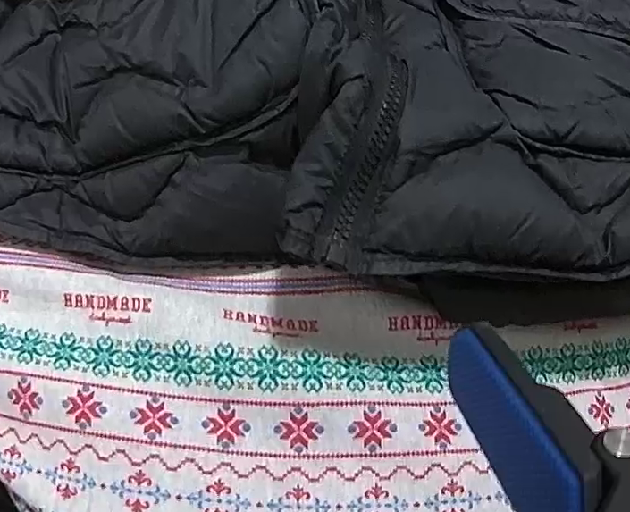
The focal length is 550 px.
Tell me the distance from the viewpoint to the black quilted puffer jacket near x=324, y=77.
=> 161 mm
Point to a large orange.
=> I don't see any large orange in this image.
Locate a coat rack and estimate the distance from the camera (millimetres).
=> I can't see the coat rack here.
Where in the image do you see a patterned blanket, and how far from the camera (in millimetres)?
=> x=261, y=469, 181 mm
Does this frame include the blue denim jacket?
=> no
